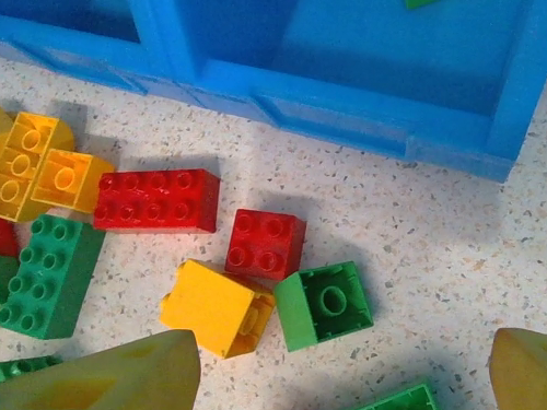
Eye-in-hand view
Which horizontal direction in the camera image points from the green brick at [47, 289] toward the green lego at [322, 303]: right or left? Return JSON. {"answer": "right"}
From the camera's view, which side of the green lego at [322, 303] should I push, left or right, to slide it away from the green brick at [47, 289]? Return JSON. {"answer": "left"}
